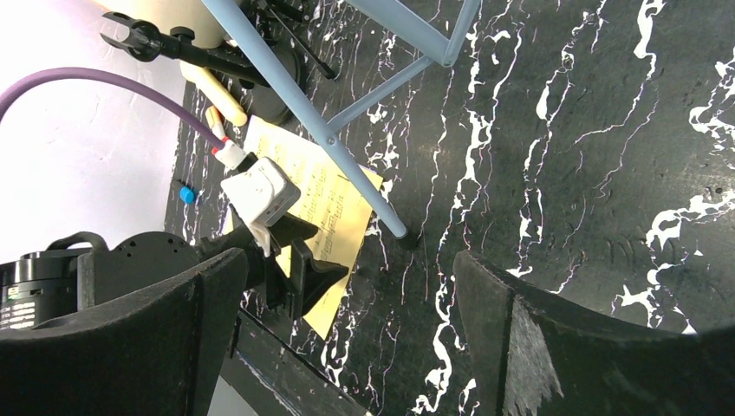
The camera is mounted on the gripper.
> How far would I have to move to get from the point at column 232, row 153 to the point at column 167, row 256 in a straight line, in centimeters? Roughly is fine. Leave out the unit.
9
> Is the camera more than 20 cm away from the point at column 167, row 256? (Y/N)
Y
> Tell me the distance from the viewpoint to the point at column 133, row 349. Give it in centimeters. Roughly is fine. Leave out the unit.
8
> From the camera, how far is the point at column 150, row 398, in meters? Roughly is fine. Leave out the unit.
0.08
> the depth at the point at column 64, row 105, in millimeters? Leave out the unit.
686
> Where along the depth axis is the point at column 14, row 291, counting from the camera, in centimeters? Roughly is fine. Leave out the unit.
26
